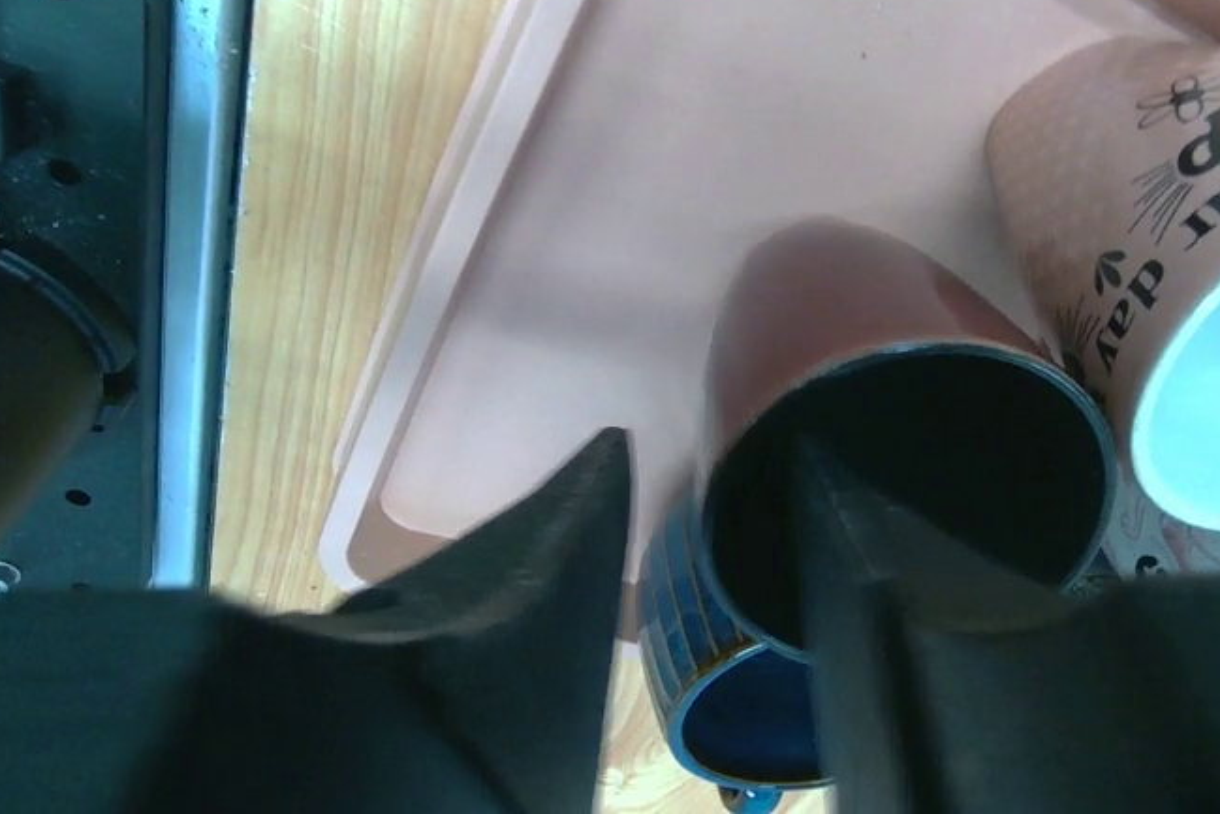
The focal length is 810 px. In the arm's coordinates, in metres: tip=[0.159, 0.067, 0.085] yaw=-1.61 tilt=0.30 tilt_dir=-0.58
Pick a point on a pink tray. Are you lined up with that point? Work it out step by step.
Pink tray: at (752, 72)
Spot straight below the gripper: (687, 455)
Gap right in the picture ≈ 0.023 m
Gap up in the picture ≈ 0.052 m
Picture right, in the arm's axes = (cos(yaw), sin(yaw)) = (cos(-1.61), sin(-1.61)) = (-0.039, -0.999)
Picture up, in the arm's axes = (-sin(yaw), cos(yaw)) = (0.999, -0.039)
Move = gap right · picture right + gap up · picture up = 0.023 · (-0.039, -0.999) + 0.052 · (0.999, -0.039) = (0.051, -0.025) m
New position = tip + move = (0.159, 0.067) + (0.051, -0.025) = (0.210, 0.042) m
Length of the move = √(0.051² + (-0.025)²) = 0.057 m
Lined up (within 0.02 m)? 0.057 ≥ 0.02, so no
